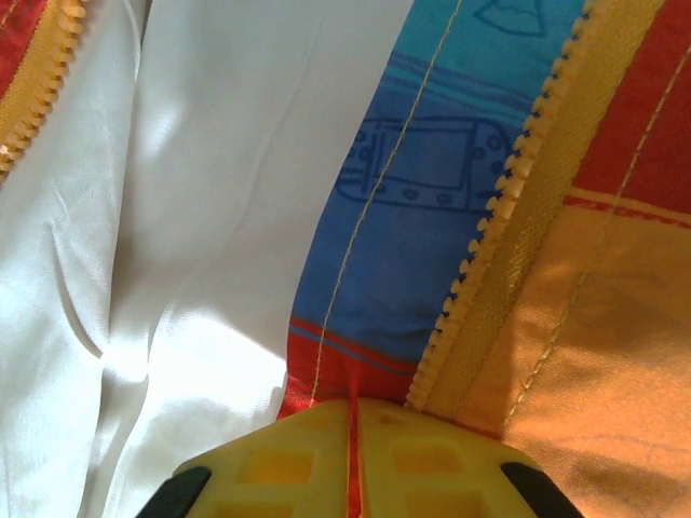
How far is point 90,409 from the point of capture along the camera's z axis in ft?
0.34

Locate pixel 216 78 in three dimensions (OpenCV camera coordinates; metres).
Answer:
(-0.027, -0.037, 0.087)

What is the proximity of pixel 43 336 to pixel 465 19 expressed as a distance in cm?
11.6

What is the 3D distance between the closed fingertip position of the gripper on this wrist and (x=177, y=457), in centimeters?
4.5

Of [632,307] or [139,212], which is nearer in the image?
[632,307]

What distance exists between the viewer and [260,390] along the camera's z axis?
0.09 meters

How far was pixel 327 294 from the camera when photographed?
0.09 metres

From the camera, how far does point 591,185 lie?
7.1cm

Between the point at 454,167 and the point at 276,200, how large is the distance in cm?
3.5

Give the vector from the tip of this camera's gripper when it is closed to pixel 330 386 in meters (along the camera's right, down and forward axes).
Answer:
(-0.005, -0.009, -0.004)

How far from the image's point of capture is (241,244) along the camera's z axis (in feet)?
0.29

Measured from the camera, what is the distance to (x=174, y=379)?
98 millimetres

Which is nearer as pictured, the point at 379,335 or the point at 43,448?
the point at 379,335

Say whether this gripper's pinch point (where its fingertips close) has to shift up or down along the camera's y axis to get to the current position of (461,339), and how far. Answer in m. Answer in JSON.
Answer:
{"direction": "up", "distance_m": 0.020}

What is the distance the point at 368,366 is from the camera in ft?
0.28

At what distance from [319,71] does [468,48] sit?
2.8 centimetres

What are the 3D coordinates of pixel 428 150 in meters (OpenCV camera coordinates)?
(0.014, -0.020, 0.077)

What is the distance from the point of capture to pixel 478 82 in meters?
0.07

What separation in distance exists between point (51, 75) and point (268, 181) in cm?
5.6

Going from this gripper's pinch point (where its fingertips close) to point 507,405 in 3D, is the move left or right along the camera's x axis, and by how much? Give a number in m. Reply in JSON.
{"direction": "right", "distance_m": 0.028}

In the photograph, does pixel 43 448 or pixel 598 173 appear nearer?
pixel 598 173

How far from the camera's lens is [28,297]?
0.326ft

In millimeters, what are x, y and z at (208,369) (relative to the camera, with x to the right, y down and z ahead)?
(-32, 25, 96)

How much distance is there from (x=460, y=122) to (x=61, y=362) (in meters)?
0.11

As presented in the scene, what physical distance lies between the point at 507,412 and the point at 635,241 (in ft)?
0.12
